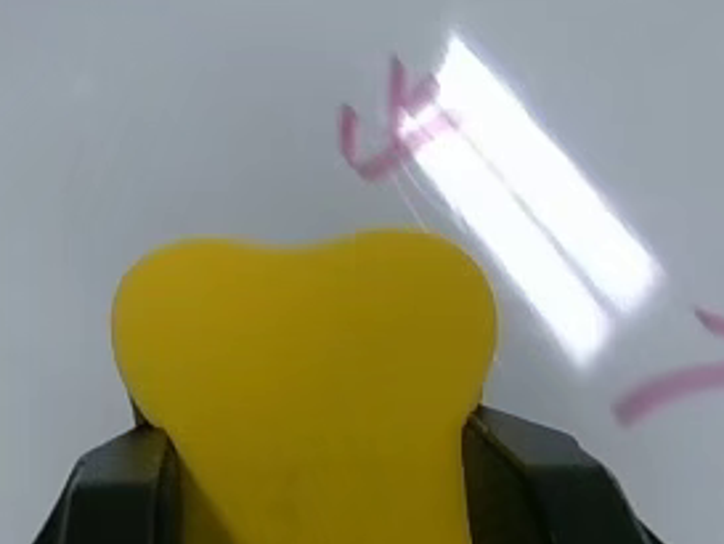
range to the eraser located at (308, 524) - 9 cm
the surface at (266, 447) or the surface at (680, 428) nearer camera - the surface at (266, 447)
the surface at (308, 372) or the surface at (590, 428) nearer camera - the surface at (308, 372)
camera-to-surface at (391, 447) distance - 9 cm
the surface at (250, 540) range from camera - 9 cm
